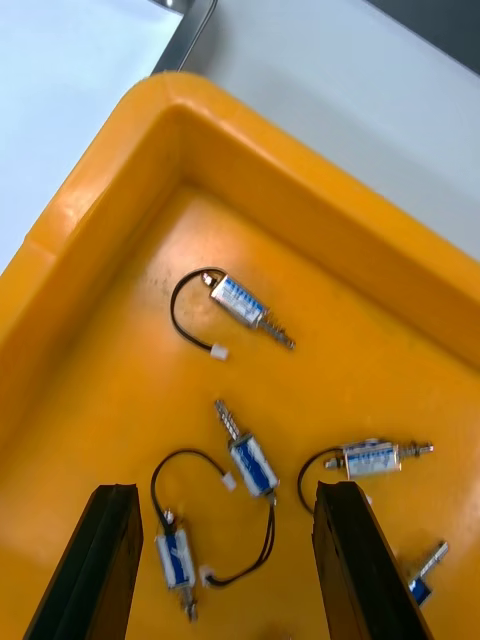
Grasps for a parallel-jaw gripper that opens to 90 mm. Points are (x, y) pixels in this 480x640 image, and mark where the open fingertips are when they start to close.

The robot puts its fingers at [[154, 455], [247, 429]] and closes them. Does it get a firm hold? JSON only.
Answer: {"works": false, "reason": "misses"}

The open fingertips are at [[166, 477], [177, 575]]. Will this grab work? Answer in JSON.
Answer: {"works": false, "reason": "slips"}

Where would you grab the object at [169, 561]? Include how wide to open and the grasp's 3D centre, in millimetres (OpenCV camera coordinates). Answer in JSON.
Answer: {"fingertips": [[144, 567], [214, 547]], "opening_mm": 38, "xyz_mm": [-27, 130, 205]}

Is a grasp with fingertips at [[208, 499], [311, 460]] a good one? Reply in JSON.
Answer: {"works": true}

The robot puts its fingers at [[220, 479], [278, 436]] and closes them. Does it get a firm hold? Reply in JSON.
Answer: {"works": true}

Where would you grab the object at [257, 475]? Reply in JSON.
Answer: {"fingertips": [[216, 469], [277, 435]]}

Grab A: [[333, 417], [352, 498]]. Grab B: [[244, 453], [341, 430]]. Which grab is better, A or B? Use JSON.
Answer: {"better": "A", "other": "slips"}

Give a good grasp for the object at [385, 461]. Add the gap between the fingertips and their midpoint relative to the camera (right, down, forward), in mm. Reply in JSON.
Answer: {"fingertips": [[353, 422], [360, 488]], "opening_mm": 36, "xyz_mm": [70, 80, 215]}

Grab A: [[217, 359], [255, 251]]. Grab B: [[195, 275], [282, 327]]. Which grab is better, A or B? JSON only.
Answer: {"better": "B", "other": "blocked"}

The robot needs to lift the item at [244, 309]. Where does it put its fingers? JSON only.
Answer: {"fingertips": [[217, 329], [257, 277]]}

